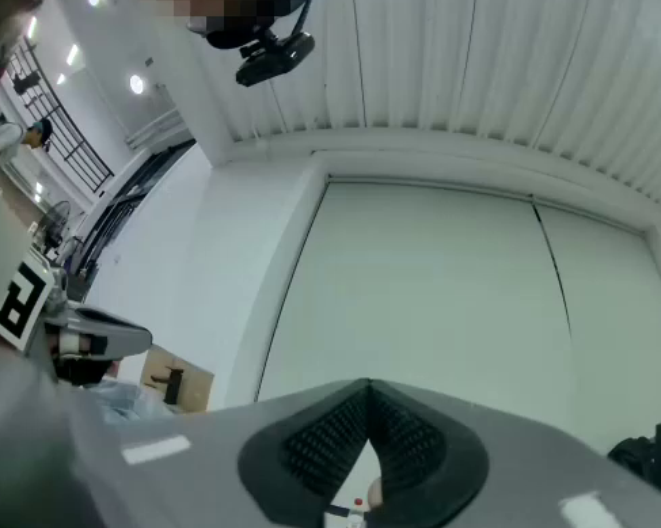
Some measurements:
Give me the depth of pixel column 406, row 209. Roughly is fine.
56 in.

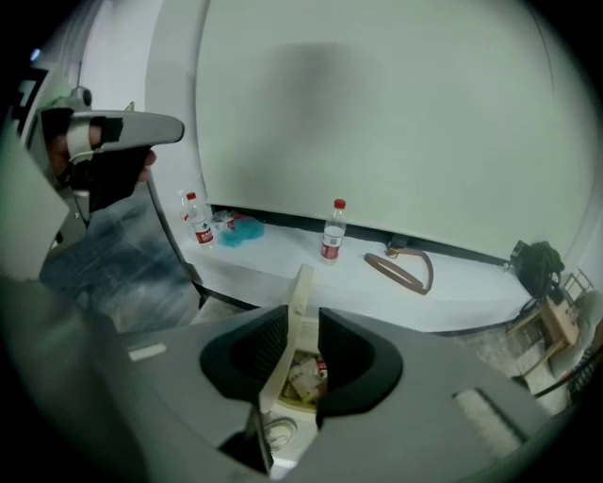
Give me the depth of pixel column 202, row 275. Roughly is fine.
23 in.

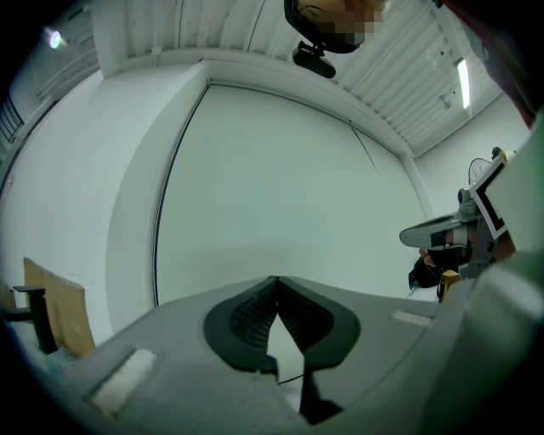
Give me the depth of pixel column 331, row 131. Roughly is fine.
43 in.

